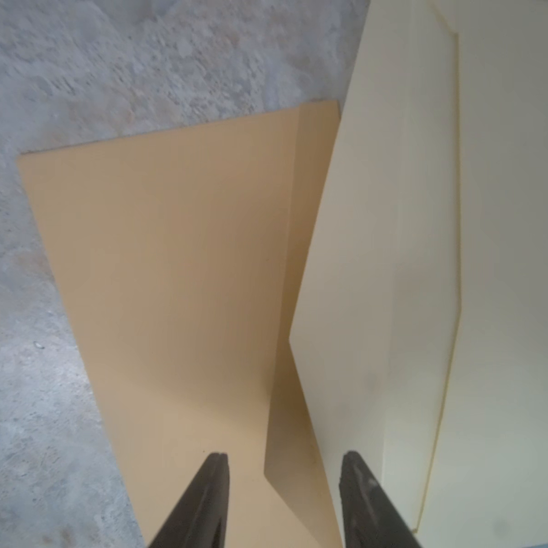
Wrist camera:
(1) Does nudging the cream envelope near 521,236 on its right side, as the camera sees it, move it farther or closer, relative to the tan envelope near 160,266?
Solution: closer
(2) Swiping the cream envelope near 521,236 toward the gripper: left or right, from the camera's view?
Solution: left
